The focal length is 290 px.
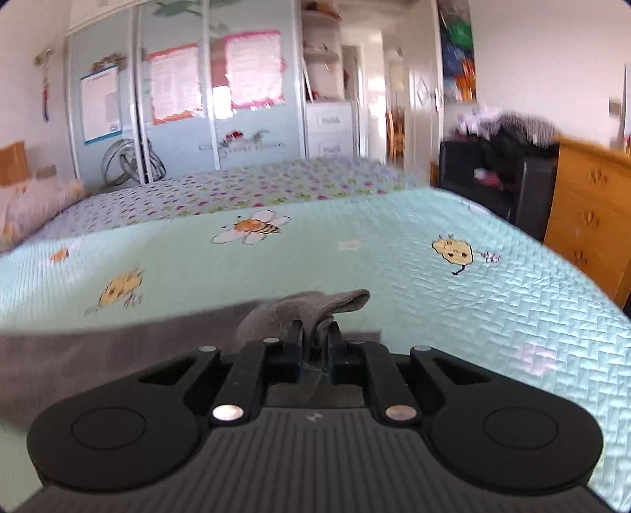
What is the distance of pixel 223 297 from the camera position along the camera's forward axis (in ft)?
1.269

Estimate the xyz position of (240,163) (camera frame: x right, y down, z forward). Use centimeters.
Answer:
(-60.7, -74.8, 221.4)

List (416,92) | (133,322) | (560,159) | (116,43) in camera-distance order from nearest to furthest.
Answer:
(133,322) < (560,159) < (116,43) < (416,92)

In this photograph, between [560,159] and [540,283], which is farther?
[560,159]

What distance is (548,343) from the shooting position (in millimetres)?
244

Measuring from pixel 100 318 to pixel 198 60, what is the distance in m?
2.249

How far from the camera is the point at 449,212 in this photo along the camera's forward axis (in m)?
0.601

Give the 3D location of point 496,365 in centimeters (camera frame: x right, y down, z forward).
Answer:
(18.0, 10.8, 23.9)

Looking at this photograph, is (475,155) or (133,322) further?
(475,155)

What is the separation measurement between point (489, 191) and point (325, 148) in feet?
4.545

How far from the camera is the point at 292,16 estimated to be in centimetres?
170.3

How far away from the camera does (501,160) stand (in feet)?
4.047

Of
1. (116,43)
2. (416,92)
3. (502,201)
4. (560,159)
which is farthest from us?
(416,92)

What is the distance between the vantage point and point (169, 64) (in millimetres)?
1745

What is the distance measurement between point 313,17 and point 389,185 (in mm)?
2025

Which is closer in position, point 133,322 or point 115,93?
point 133,322

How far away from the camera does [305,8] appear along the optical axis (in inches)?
70.12

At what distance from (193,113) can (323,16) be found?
4.436 feet

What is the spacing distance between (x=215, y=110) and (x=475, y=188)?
1.901 m

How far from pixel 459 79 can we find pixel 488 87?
356 millimetres

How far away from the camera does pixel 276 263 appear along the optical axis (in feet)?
1.515

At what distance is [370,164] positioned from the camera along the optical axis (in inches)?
45.71

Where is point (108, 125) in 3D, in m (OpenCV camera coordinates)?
(-1.749, -1.111, 1.831)
